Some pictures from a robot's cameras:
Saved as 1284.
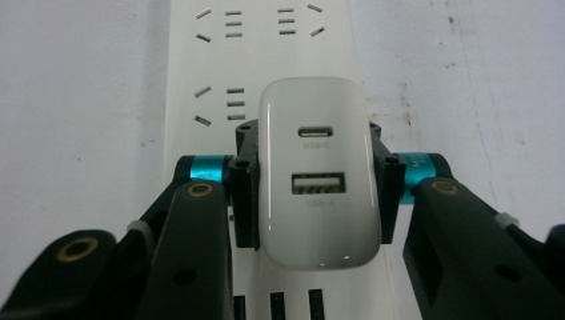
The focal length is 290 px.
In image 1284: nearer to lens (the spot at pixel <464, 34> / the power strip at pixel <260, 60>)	power strip at pixel <260, 60>
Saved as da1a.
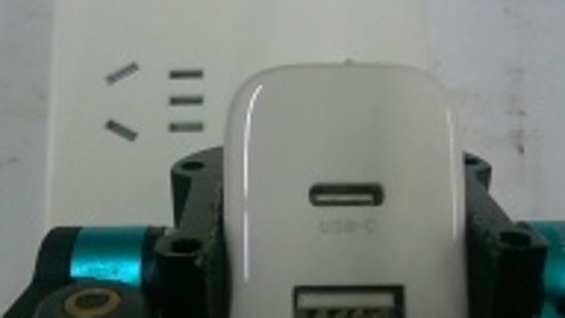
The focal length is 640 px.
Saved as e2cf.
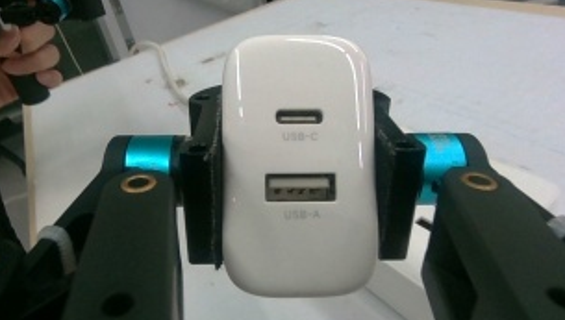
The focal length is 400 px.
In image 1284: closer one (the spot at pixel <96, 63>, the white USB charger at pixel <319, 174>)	white USB charger at pixel <319, 174>
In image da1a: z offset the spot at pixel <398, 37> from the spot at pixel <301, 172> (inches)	2.4
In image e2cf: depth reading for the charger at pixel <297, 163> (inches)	3.7
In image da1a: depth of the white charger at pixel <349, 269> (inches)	3.5
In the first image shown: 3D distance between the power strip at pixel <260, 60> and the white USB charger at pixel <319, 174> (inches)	2.8
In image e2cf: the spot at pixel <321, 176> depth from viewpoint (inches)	3.7
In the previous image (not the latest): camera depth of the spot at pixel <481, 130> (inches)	7.1
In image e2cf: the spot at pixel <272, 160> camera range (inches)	3.7
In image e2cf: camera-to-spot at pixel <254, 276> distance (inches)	3.6
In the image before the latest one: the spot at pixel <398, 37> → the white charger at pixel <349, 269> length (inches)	3.1
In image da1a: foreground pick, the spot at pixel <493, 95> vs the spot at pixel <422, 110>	spot at pixel <422, 110>
